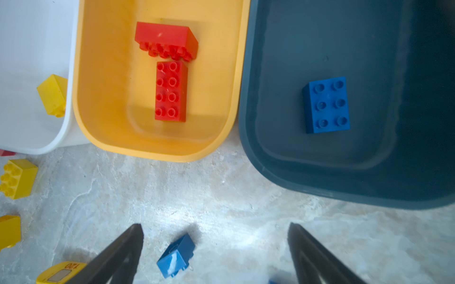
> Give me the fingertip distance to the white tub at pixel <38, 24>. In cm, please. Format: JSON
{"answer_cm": 37.3}
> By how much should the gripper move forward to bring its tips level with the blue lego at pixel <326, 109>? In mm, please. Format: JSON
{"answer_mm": 88}
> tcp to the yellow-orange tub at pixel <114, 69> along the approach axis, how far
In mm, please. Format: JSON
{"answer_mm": 149}
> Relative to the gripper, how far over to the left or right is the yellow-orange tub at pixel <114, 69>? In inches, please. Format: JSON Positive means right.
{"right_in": -4.7}
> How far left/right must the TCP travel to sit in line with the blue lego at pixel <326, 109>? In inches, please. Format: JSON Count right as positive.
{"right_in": 4.3}
